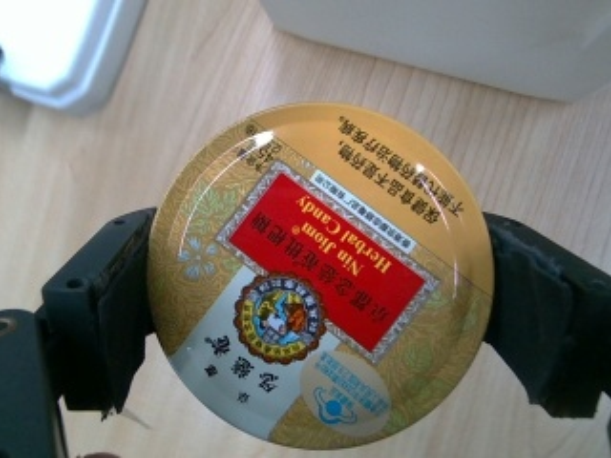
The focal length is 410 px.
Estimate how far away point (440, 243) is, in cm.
8.1
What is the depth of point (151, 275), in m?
0.089
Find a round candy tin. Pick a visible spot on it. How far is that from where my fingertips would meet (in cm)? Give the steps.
Where the fingertips would meet: pixel (305, 252), depth ≈ 11.2 cm
Round candy tin: pixel (321, 252), depth ≈ 8.2 cm
Ahead = object depth - fingertip depth = 8.2 - 11.2 = -3.0 cm
Right of the fingertips ≈ 0.0 cm
Down from the fingertips ≈ -0.2 cm
Straight-line distance = √(ahead² + right² + down²) = √((-3.0)² + 0.0² + (-0.2)²) = 3.0 cm
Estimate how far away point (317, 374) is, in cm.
8.3
